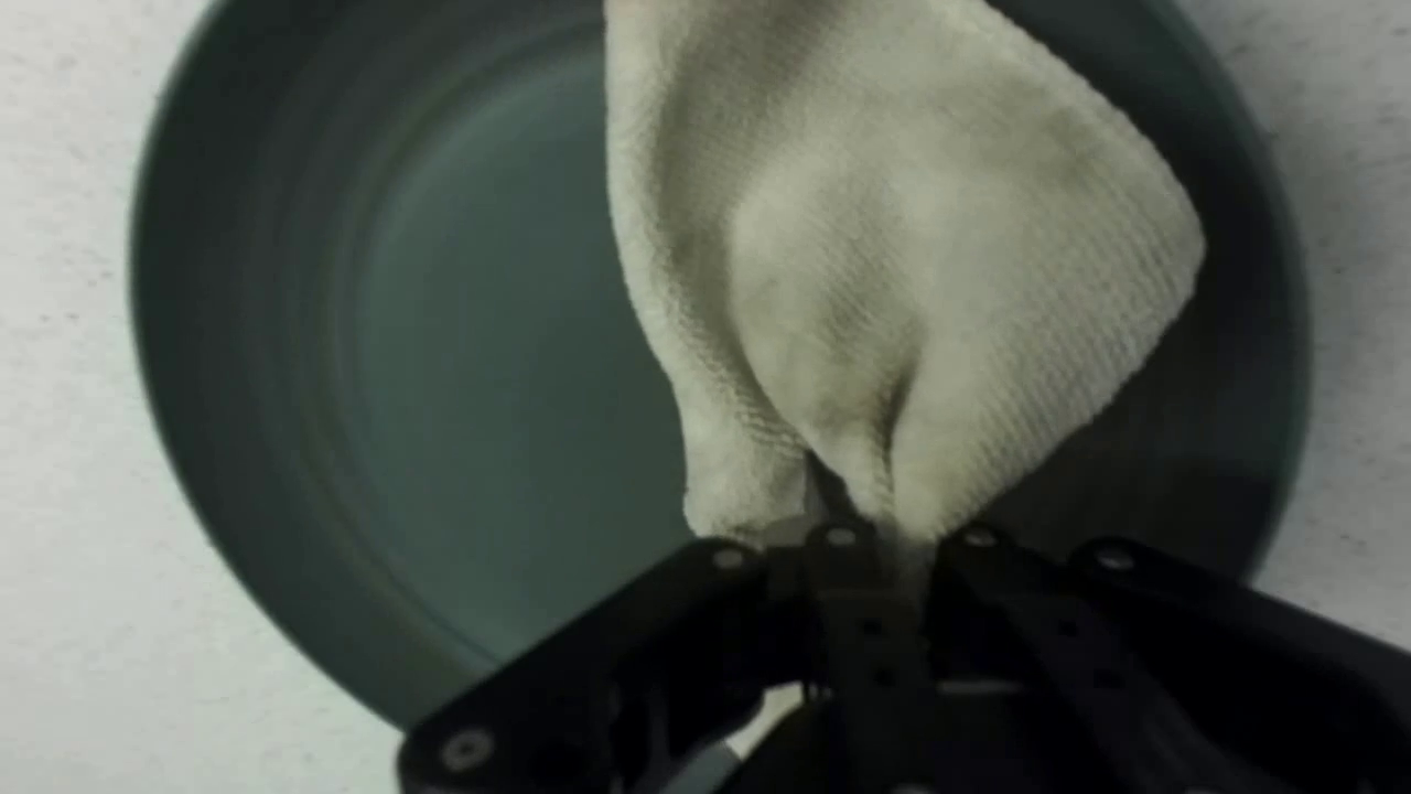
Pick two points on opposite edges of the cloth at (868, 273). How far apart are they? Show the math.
Actual span: about 10.1 cm
Edges: (624, 273), (1197, 273)
Span in the image = 1197 - 624 = 573 px
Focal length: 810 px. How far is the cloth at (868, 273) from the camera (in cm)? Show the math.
Depth = focal length * actual span / span in the image = 810 * 10.1 / 573 = 14.3 cm
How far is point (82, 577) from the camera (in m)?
0.286
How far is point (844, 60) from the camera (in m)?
0.149
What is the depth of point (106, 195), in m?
0.211
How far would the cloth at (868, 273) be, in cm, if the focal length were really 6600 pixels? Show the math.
Depth = focal length * actual span / span in the image = 6600 * 10.1 / 573 = 116.3 cm
